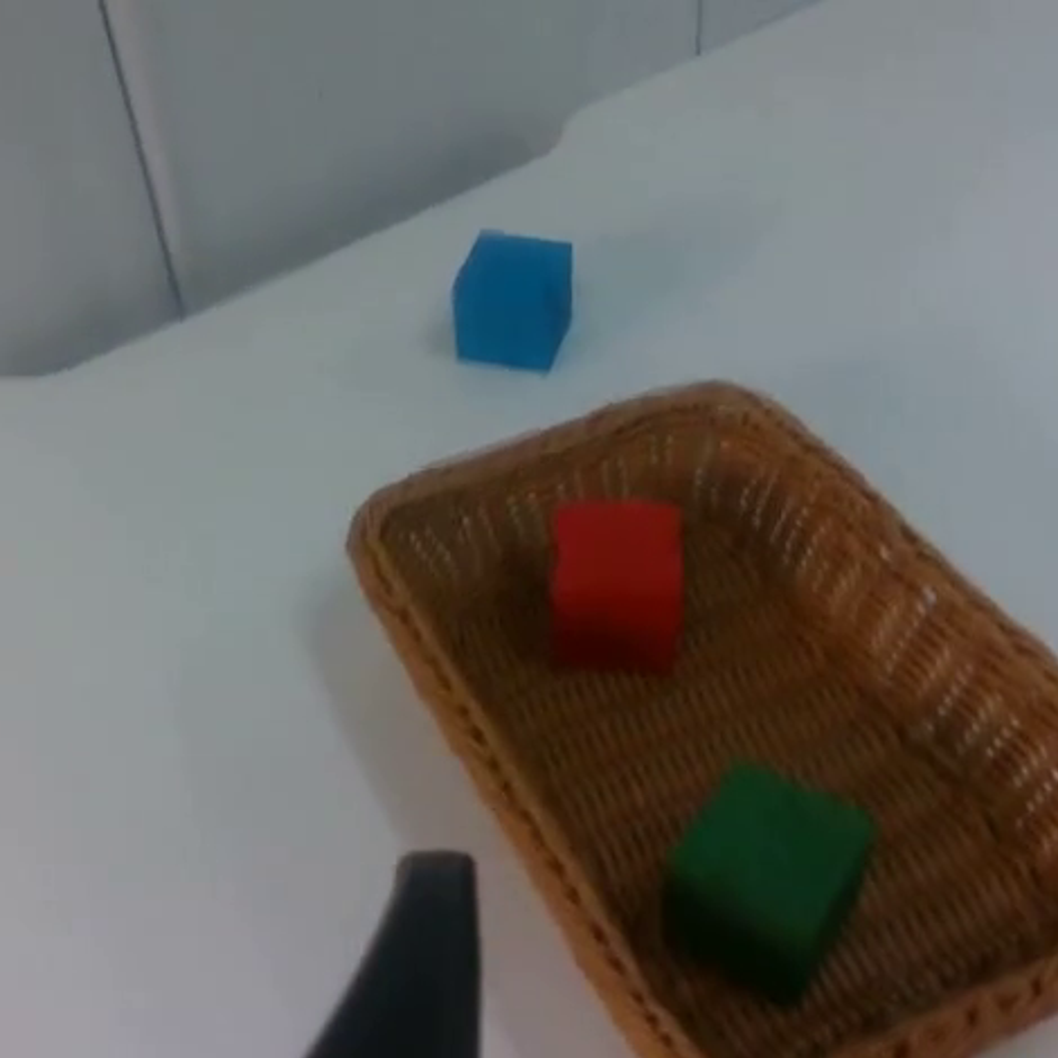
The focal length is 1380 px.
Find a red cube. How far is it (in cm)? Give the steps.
Location: (615, 581)
Endpoints: (616, 500), (616, 667)
Span in pixels = 667 - 500 = 167 px
Actual span ≈ 6.7 cm
Depth = focal length · actual span / span in pixels = 1380 · 6.7 / 167 = 55.4 cm
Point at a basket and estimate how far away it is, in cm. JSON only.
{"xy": [453, 678], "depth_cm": 49.6}
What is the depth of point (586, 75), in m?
0.894
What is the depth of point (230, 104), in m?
0.748
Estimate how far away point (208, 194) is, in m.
0.776
